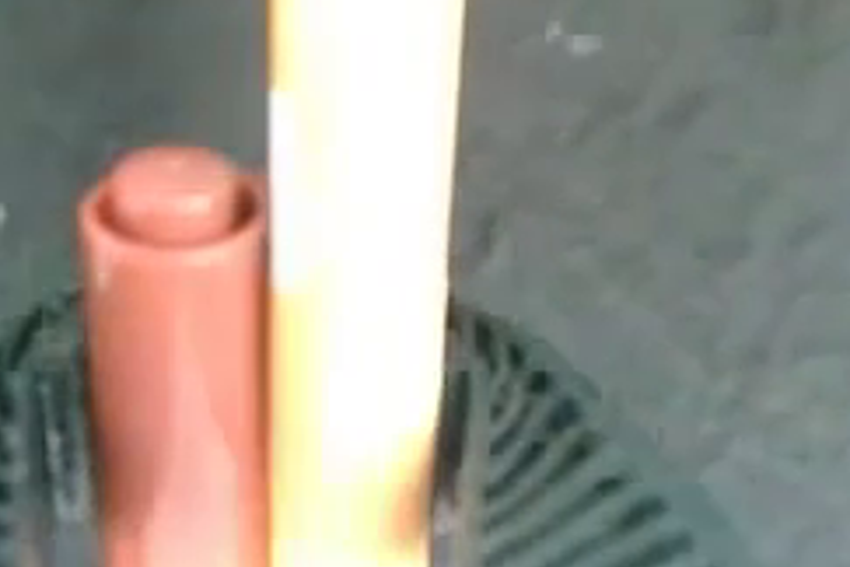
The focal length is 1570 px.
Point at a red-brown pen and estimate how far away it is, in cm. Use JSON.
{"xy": [169, 222], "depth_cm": 11.9}
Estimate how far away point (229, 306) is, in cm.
11.8
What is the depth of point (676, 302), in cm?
22.2
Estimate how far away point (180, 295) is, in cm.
11.7
